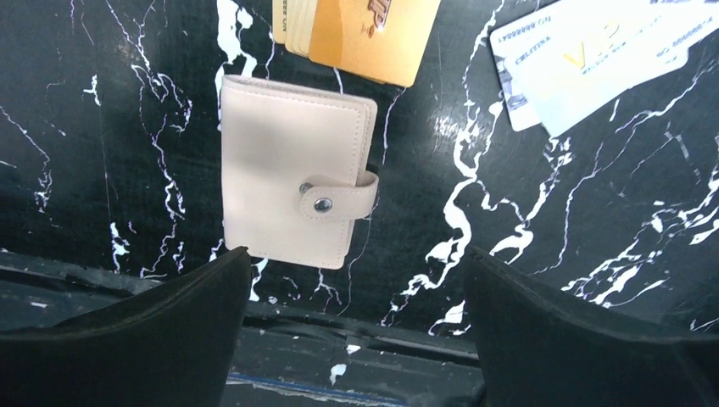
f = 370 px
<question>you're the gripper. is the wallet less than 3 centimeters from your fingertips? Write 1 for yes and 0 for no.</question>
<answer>0</answer>
